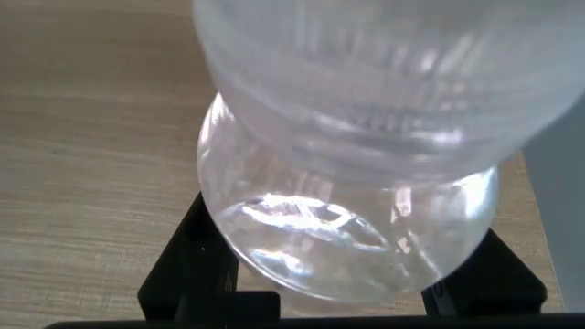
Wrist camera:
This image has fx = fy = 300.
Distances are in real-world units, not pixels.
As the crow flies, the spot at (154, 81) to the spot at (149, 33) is 0.060 meters.
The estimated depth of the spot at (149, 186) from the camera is 0.238 meters.
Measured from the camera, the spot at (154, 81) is 0.275 meters away.
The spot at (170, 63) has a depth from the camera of 0.284 meters.
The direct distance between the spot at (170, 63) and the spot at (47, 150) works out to 0.128 meters.
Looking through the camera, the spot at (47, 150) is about 0.244 meters away.
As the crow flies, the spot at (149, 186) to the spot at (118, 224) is 0.036 meters.
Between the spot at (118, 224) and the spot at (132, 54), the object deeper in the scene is the spot at (132, 54).
